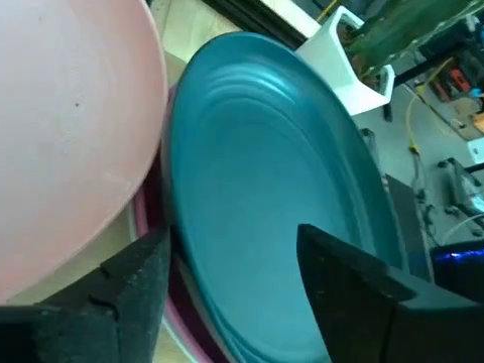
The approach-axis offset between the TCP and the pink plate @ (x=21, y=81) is 5.7 centimeters.
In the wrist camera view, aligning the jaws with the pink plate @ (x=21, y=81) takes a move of 9.4 centimeters to the left and 4.7 centimeters up.
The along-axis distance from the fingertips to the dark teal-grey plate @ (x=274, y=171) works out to 9.6 centimeters.
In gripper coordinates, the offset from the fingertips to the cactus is 22.5 centimeters to the right, 9.8 centimeters up and 31.7 centimeters forward.
